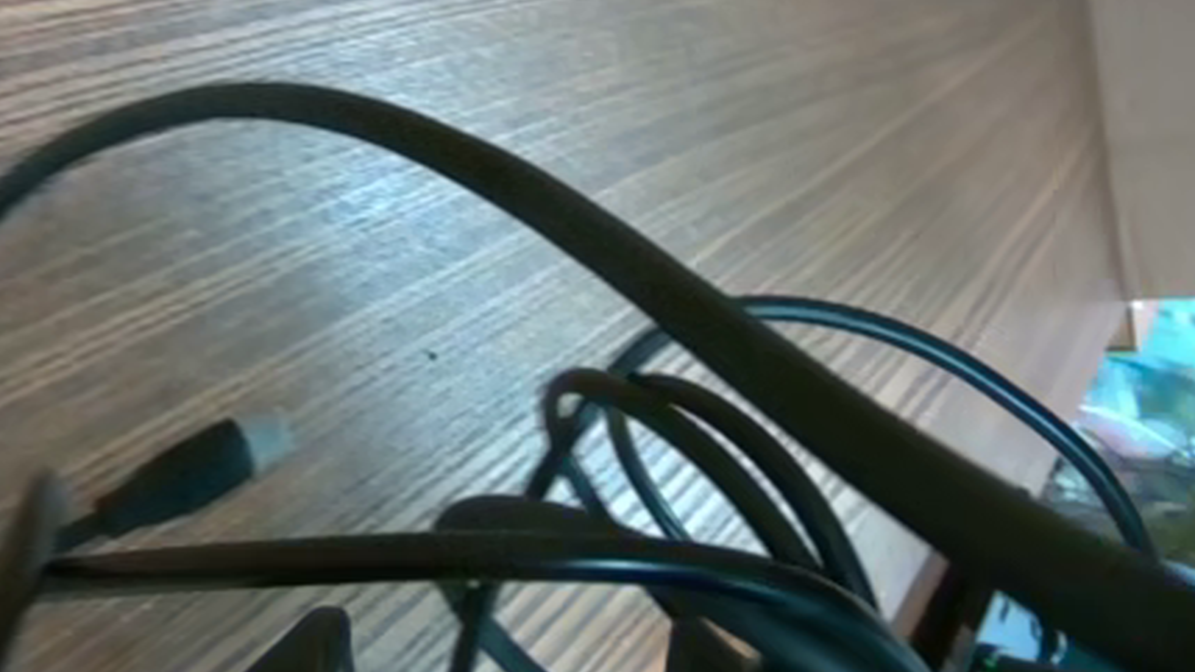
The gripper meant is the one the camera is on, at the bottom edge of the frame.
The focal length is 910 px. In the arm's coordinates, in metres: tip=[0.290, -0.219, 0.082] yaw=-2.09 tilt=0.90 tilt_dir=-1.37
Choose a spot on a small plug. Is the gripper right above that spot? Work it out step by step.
Small plug: at (199, 480)
Where the gripper would land: (143, 547)
Gap right in the image ~ 0.010 m
Gap up in the image ~ 0.011 m
Image right, in the arm's axes = (cos(yaw), sin(yaw)) = (cos(-2.09), sin(-2.09)) = (-0.496, -0.868)
Image up, in the arm's axes = (-sin(yaw), cos(yaw)) = (0.868, -0.496)
Move = gap right * image right + gap up * image up = 0.010 * (-0.496, -0.868) + 0.011 * (0.868, -0.496) = (0.005, -0.014) m
New position = tip + move = (0.290, -0.219) + (0.005, -0.014) = (0.295, -0.233) m
Distance to move = sqrt(0.005**2 + (-0.014)**2) = 0.015 m
Lined up (within 0.02 m)? 0.015 < 0.02, so yes
